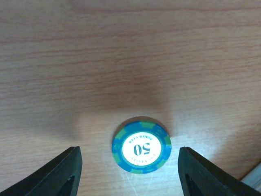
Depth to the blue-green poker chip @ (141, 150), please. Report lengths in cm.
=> 10.7
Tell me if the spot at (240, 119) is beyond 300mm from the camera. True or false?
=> False
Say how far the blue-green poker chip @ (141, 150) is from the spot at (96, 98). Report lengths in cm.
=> 4.6
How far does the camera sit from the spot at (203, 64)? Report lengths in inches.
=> 3.7
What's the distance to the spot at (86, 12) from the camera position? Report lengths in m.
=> 0.085
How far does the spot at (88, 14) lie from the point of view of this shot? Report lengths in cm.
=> 8.5
